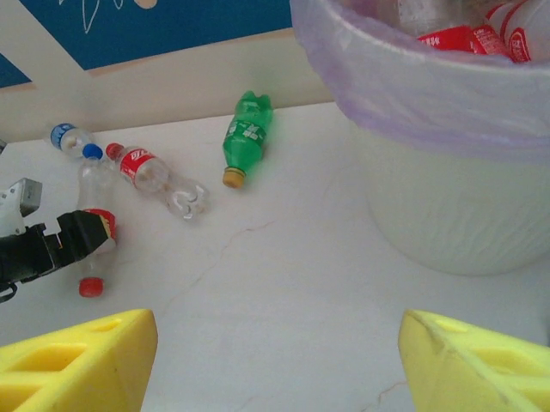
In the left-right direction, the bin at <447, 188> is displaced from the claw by 11cm right.
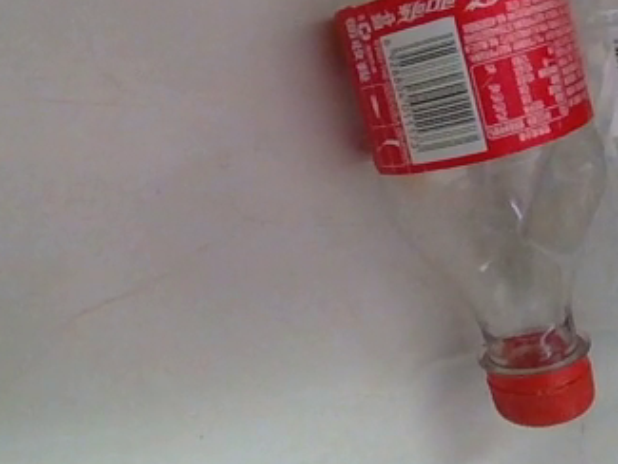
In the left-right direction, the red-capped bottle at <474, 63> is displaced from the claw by 4cm right.
